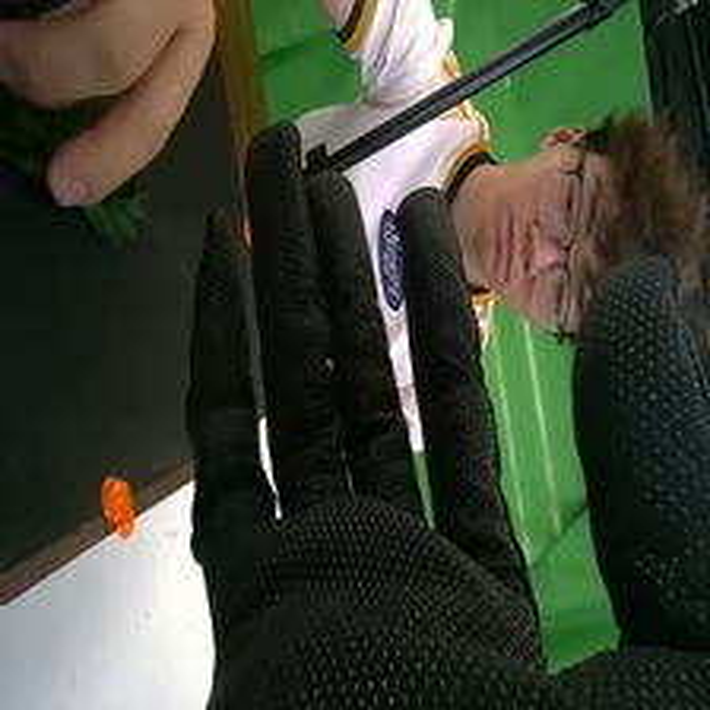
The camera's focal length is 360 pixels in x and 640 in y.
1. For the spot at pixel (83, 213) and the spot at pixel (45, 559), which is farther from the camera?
The spot at pixel (83, 213).
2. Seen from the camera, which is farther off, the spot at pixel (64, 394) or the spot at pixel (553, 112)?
The spot at pixel (553, 112).
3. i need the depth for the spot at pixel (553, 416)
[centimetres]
Approximately 126.6 centimeters.
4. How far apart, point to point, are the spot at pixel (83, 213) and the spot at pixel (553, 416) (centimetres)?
Approximately 137.3 centimeters.
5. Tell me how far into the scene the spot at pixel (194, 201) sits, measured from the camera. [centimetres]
Approximately 30.6 centimeters.
